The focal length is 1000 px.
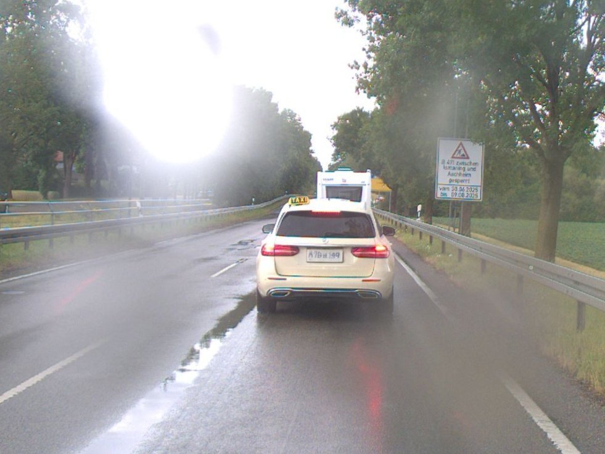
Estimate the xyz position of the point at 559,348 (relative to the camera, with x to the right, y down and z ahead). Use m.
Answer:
(2.58, 1.16, 9.87)

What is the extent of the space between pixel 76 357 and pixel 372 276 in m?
4.11

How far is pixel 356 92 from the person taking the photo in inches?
1887

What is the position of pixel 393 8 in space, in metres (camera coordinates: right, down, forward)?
(2.43, -5.59, 26.52)

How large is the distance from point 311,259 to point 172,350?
275 centimetres

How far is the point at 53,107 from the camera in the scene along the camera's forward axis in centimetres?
7959

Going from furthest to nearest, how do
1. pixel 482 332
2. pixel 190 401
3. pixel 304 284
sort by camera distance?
pixel 304 284 → pixel 482 332 → pixel 190 401

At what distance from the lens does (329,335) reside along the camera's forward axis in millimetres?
11402

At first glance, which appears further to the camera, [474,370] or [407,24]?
[407,24]

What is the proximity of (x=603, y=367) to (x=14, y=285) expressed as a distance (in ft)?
38.1

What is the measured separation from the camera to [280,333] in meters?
11.7

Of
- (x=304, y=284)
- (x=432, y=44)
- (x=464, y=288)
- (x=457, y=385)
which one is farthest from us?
(x=432, y=44)

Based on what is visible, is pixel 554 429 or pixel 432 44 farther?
pixel 432 44

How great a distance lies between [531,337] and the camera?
10.9m

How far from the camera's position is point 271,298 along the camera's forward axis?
41.1ft

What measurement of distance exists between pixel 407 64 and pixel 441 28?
9.49 feet

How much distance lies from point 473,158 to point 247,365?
33.8 metres

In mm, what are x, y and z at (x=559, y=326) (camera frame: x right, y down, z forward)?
(2949, 1090, 11299)

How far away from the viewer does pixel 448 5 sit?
25463 mm

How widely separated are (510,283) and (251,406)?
1051 cm

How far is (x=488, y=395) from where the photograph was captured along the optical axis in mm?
7933

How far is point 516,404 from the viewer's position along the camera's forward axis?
757 cm

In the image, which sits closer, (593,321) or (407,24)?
(593,321)
